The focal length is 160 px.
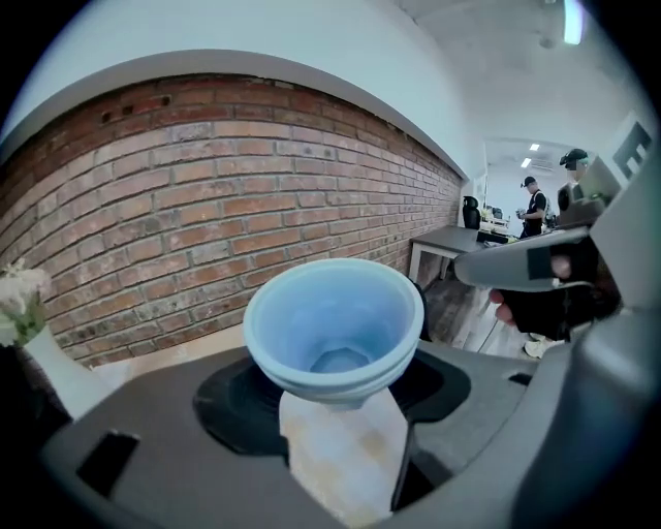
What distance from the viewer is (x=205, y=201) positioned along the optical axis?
347 mm

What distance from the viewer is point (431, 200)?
46.50 inches

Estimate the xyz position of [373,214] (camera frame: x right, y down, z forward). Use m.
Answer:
(0.215, -0.252, 0.764)

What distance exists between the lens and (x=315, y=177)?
527 millimetres

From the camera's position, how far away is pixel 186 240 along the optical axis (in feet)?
1.119

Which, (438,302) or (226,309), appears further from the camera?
(438,302)

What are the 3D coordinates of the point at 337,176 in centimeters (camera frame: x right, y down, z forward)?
(2.4, -35.1, 57.9)

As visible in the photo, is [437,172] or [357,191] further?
[437,172]

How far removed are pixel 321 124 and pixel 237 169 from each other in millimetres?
358

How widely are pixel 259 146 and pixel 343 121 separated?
0.375 m

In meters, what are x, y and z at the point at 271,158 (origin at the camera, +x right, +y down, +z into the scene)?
(-0.188, -0.330, 0.418)

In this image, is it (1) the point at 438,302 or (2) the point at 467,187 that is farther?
(2) the point at 467,187

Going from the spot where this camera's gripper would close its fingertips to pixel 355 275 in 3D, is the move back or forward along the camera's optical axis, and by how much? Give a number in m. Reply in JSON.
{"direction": "back", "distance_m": 0.026}

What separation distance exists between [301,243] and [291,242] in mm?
37

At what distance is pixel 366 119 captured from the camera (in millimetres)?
571

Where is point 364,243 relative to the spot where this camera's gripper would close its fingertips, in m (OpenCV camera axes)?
(0.158, -0.157, 0.671)

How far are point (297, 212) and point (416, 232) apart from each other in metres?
0.996

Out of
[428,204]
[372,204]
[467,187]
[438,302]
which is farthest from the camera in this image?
[467,187]

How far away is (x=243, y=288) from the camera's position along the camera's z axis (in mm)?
480

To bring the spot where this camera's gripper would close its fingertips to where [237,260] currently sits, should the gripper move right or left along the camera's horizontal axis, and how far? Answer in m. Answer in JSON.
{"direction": "left", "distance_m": 0.303}

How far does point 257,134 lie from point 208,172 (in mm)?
185

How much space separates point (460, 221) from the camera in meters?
1.986

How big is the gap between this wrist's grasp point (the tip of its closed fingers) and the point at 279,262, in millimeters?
471

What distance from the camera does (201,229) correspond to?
0.362m

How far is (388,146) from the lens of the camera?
2.312ft

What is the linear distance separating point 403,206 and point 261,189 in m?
0.843

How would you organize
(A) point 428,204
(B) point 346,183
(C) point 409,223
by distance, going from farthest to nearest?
(A) point 428,204, (C) point 409,223, (B) point 346,183
